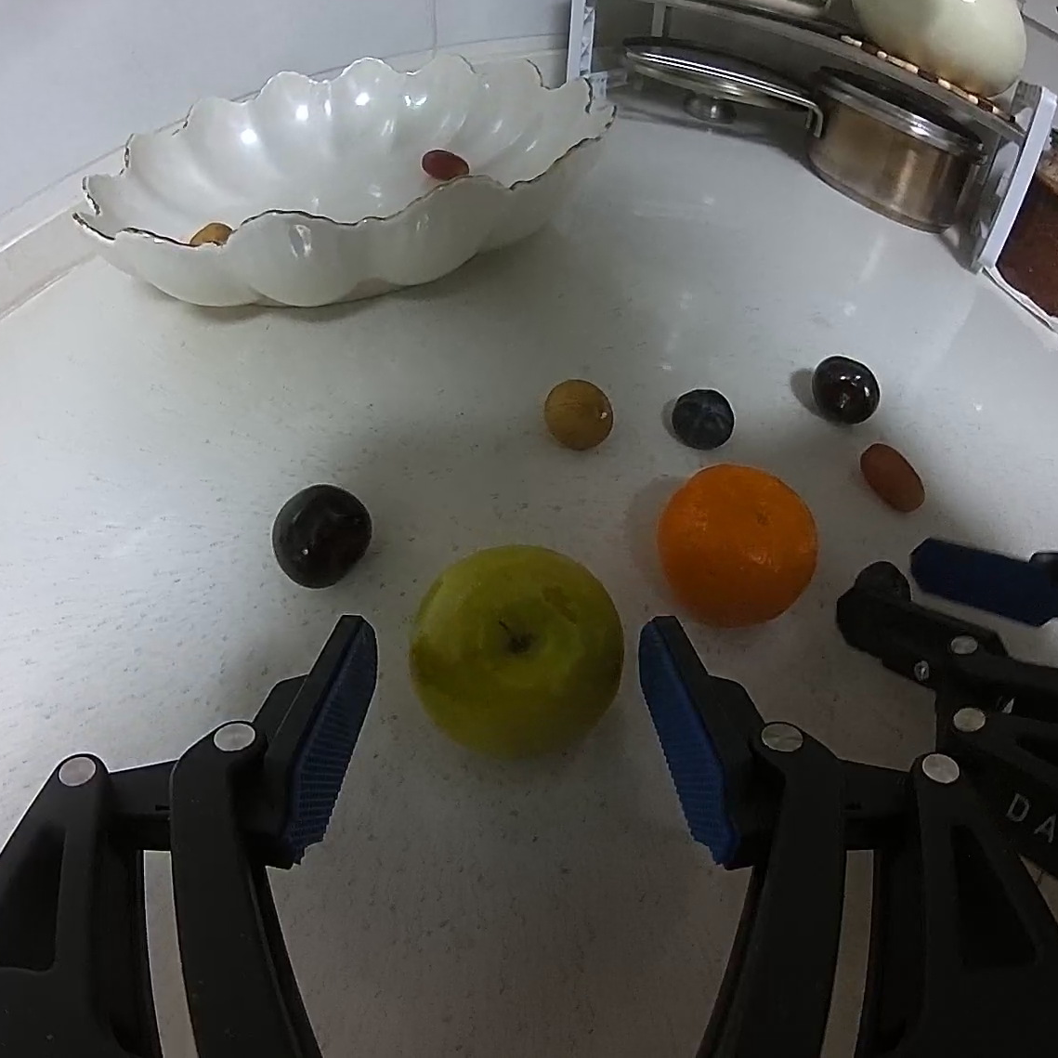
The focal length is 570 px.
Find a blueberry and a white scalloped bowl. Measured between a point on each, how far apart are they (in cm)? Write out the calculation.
Blueberry: pixel (701, 414), depth ≈ 19.1 cm
White scalloped bowl: pixel (320, 183), depth ≈ 32.3 cm
Difference across the image ≈ 25.5 cm
Depth difference = 32.3 − 19.1 = 13.2 cm
Distance = √(difference across the image² + depth difference²) = √(25.5² + 13.2²) = 28.7 cm
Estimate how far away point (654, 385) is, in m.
0.217
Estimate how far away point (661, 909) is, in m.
0.108
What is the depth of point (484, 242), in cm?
22.1
